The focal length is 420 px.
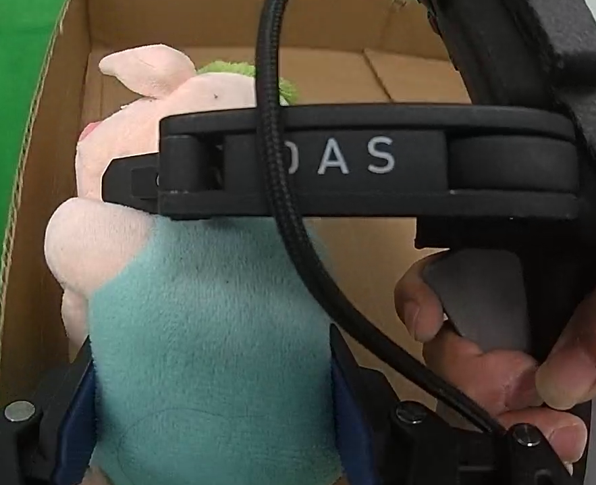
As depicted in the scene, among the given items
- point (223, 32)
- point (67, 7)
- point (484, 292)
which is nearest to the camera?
point (484, 292)

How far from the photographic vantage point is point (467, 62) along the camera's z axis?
0.093 metres

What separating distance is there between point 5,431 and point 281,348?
2.60 inches

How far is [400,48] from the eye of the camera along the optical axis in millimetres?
396

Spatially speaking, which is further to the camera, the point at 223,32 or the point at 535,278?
the point at 223,32

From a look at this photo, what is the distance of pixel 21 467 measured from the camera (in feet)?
0.182

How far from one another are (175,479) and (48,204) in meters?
0.143

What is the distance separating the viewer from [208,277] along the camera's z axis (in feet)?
0.311

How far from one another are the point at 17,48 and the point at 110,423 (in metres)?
0.362

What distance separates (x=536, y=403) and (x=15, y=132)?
1.075 ft

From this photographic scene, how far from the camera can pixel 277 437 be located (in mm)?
95

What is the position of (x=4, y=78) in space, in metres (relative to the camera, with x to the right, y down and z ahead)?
(-0.240, -0.138, 0.262)

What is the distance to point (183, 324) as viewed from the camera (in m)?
0.091

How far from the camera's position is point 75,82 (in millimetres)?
242

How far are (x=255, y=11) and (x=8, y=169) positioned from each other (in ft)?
0.783

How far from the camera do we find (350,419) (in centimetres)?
9.1

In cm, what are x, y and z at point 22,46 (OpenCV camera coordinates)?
(-24.7, -18.3, 28.8)

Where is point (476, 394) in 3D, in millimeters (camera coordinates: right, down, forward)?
(54, 44, 108)

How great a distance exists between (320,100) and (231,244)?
0.869ft

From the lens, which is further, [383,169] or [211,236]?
[211,236]

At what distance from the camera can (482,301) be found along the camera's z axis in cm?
11.4

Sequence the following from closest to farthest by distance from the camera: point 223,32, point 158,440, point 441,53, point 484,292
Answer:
point 158,440, point 484,292, point 223,32, point 441,53

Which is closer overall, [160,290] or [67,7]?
[160,290]
